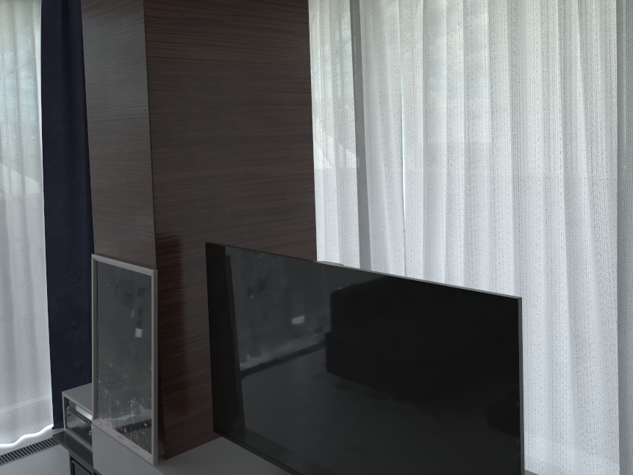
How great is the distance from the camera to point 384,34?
335cm

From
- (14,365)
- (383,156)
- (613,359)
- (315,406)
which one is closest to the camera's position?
(315,406)

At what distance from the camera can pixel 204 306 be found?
2500mm

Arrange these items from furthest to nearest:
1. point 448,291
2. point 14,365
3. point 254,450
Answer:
point 14,365 > point 254,450 > point 448,291

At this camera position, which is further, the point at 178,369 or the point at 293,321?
the point at 178,369

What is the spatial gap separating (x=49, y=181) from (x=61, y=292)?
2.14 ft

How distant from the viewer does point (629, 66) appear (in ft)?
8.07

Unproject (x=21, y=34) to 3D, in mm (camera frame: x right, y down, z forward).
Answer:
(-1647, -1127, 3512)

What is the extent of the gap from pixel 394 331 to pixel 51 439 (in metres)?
2.79

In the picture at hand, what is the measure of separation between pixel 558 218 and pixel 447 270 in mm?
634

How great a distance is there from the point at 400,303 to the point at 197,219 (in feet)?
3.28

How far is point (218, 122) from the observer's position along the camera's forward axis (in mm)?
2454

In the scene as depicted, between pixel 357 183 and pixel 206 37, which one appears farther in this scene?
pixel 357 183

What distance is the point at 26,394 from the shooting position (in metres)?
3.79

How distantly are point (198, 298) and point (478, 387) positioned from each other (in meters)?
1.22

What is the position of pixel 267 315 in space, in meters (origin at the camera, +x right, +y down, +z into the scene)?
(-0.16, 0.25, 2.15)

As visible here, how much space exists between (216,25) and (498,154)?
141 centimetres

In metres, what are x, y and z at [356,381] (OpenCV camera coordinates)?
(0.11, 0.40, 1.89)

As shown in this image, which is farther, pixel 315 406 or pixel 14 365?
pixel 14 365

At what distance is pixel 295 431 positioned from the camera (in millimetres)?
2123

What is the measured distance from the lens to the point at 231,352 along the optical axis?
7.63 feet

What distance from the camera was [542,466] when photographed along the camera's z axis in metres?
3.09

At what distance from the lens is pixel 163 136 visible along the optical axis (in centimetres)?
230
